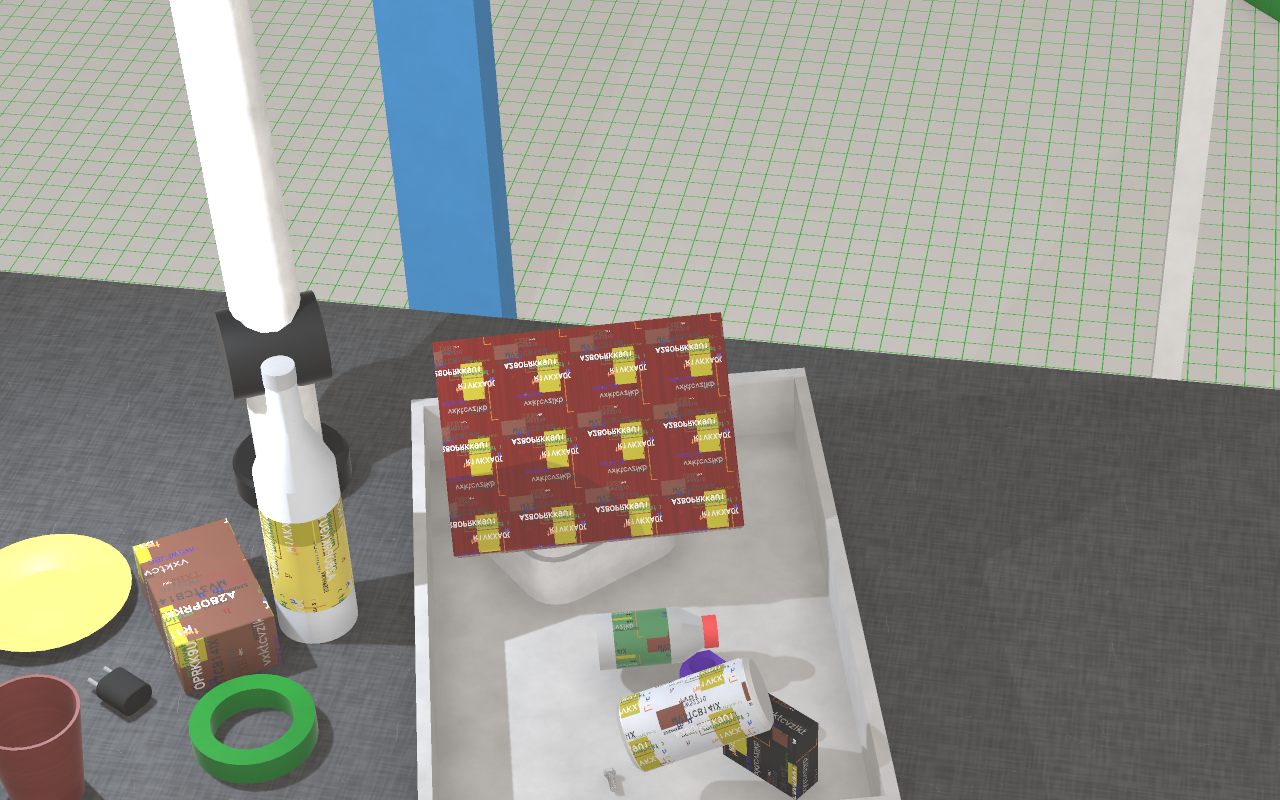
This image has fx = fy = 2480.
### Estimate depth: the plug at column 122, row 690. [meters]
roughly 2.27 m

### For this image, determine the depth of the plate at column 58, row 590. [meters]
roughly 2.41 m

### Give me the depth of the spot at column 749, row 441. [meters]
roughly 2.55 m

